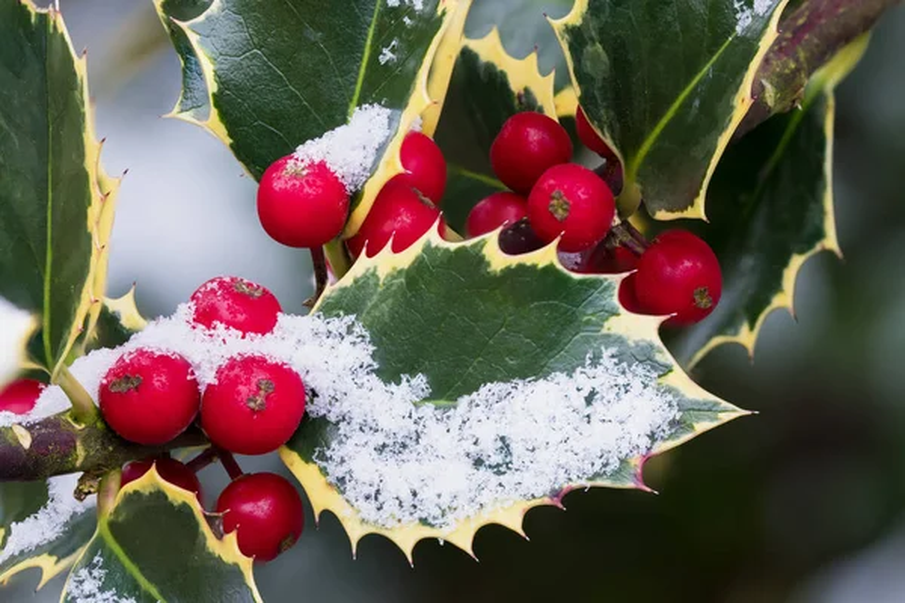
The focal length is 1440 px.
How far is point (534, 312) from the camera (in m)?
0.115
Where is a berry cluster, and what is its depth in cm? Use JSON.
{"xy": [219, 410], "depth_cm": 11.5}
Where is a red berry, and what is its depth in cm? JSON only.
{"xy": [252, 404], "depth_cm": 11.4}
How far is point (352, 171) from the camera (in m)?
0.122
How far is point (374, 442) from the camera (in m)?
0.118
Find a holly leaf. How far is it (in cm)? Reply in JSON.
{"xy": [489, 350], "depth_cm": 11.6}
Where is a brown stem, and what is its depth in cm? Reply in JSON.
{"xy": [319, 275], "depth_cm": 12.7}
